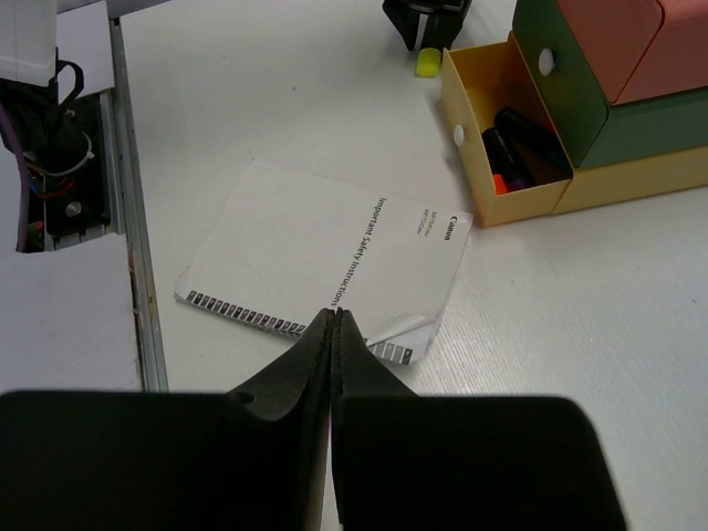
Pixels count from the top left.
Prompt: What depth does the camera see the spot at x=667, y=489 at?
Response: 33.3 cm

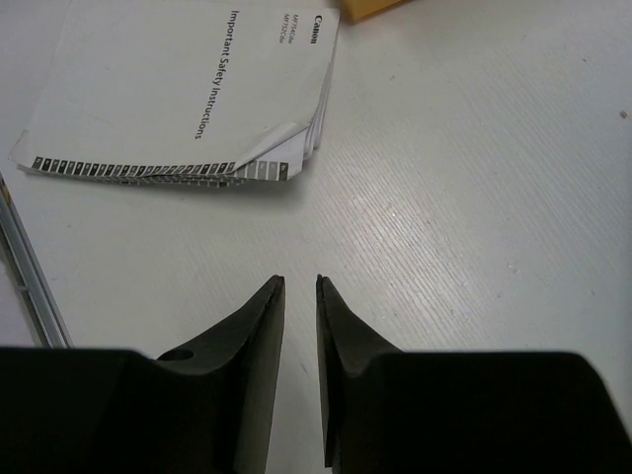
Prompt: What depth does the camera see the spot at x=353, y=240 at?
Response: 30.8 cm

